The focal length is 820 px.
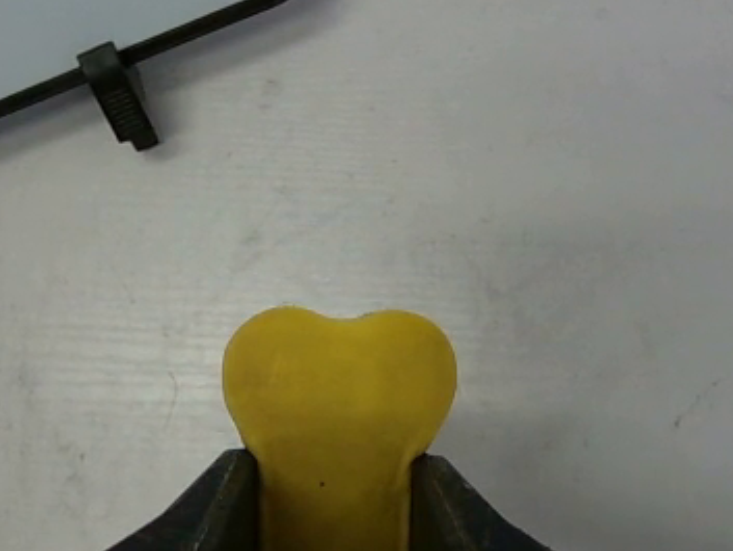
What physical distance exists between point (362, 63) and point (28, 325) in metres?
0.15

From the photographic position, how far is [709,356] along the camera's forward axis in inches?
10.49

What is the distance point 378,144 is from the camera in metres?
0.29

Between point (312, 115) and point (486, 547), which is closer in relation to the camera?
point (486, 547)

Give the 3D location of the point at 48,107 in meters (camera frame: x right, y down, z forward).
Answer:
(-0.118, -0.062, 0.306)

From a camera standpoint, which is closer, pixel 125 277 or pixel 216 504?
pixel 216 504

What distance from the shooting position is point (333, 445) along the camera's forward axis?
0.13 m

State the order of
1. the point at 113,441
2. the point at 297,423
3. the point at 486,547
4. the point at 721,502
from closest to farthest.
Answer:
the point at 486,547
the point at 297,423
the point at 721,502
the point at 113,441

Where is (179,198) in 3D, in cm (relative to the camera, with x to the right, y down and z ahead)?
(-6.7, -2.7, 29.5)

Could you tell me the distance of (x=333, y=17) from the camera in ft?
0.99

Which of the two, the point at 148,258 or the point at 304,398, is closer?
the point at 304,398

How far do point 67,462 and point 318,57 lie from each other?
0.17m

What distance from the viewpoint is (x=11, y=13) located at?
271 mm

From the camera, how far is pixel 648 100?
0.28 metres

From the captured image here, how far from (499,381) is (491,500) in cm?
3.9

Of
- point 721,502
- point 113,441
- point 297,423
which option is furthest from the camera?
point 113,441

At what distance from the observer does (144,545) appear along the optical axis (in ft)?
0.31

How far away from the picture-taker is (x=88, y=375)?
285 mm

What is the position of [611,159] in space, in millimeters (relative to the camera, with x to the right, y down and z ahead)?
(82, -38, 283)

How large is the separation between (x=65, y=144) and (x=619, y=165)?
198 millimetres

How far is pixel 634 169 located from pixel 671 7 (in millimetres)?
59

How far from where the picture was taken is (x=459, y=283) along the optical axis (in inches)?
10.97

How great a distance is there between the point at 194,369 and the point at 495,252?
4.36 inches
